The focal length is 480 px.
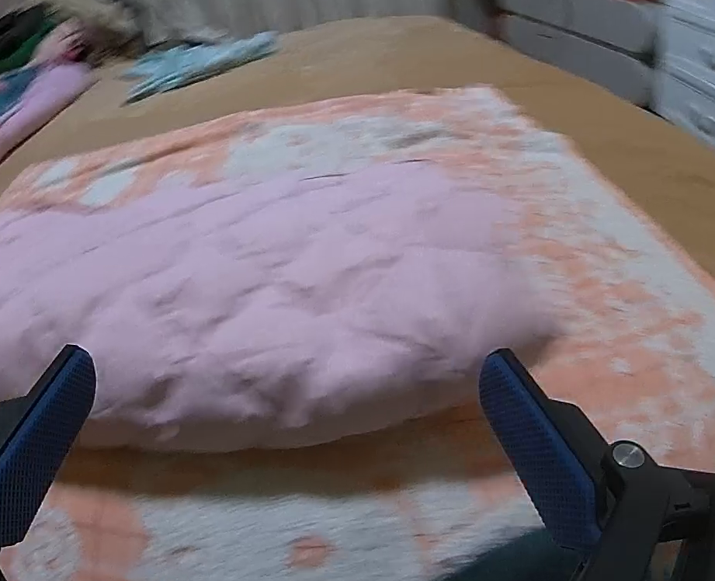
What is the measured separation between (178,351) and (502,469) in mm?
220

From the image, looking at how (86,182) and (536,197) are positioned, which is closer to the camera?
(536,197)

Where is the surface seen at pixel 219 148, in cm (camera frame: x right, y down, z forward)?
(-23.7, -24.3, 77.2)

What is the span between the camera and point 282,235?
0.355 meters

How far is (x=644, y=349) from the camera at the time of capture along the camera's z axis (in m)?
0.337

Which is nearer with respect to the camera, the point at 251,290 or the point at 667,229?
the point at 251,290

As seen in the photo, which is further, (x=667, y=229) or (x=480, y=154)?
(x=480, y=154)

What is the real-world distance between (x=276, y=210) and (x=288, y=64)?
102.7cm

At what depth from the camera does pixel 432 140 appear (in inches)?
26.73

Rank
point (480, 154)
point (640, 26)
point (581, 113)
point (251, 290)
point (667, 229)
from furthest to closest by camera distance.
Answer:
point (640, 26), point (581, 113), point (480, 154), point (667, 229), point (251, 290)

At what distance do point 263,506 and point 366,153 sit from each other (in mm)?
532

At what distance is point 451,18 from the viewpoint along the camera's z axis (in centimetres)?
267.2

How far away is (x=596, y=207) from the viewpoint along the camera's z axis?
49.7 cm

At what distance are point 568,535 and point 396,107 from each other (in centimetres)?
79.4

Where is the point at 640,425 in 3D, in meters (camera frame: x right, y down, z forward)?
(0.204, 0.102, 0.289)

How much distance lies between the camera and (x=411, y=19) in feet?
5.314

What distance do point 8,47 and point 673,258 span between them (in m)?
2.484

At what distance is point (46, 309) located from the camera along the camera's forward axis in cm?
28.5

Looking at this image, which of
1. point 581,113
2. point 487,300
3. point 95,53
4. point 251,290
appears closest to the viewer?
point 487,300

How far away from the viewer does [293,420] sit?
10.91 inches

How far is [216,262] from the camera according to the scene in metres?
0.329

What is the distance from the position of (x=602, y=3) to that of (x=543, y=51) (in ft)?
1.548

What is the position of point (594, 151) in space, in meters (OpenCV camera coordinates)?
(0.346, -0.183, 0.604)
